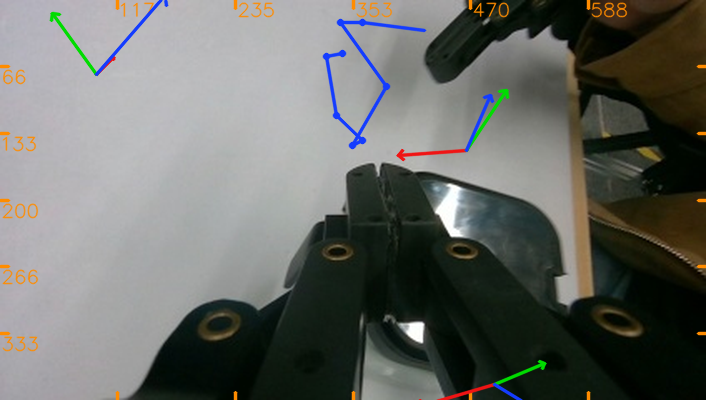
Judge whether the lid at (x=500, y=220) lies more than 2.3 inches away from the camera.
Yes.
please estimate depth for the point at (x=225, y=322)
Close to 2.4 inches.
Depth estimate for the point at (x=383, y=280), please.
Maybe 3.4 inches.
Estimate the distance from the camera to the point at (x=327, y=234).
Roughly 3.6 inches from the viewpoint.
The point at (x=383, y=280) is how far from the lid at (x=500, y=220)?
2.9 inches
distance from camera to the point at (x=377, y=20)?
About 13.5 inches.
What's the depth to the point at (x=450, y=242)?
That's 3.1 inches.
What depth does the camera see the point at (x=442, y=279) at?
That's 2.8 inches.
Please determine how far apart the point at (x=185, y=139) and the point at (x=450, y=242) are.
About 8.3 inches, straight-line.
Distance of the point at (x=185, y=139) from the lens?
It's about 9.3 inches away.
